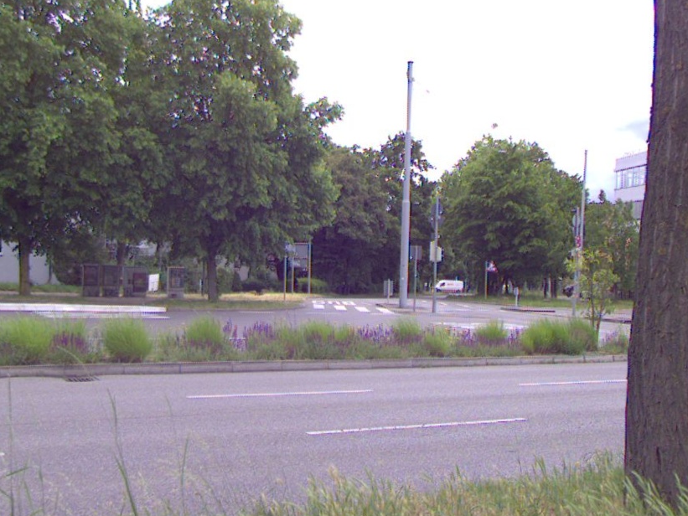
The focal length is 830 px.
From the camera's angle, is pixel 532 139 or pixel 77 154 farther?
pixel 532 139

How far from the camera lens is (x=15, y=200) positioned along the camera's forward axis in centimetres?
3163

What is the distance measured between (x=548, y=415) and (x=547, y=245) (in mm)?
50256

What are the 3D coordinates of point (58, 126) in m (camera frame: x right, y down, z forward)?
(-10.04, -4.45, 28.42)

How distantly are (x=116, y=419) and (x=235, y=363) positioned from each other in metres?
6.19

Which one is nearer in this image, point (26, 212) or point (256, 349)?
point (256, 349)

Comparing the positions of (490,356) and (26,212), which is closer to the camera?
(490,356)

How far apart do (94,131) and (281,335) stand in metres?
16.3

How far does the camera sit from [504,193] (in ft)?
202

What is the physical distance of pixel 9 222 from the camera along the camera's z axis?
32.4 metres

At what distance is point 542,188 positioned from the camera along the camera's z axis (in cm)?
6474

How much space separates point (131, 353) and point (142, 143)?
19045 mm

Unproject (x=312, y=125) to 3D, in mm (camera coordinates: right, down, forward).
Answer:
(-1340, -5141, 33542)

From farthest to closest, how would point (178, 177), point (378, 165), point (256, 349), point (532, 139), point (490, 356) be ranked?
point (378, 165) → point (532, 139) → point (178, 177) → point (490, 356) → point (256, 349)

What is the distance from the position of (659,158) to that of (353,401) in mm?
6478

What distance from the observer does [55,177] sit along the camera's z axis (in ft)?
96.7

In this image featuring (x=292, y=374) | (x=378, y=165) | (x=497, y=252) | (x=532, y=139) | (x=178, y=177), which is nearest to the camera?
(x=292, y=374)

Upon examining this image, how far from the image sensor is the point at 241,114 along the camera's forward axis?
30045 mm

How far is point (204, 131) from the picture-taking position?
1208 inches

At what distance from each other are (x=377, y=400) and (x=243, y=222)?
22669 millimetres

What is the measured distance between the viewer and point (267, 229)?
3288 centimetres

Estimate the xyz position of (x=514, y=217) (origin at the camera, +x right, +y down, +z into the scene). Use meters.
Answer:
(12.29, -2.81, 61.12)

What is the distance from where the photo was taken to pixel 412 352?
17.0 m
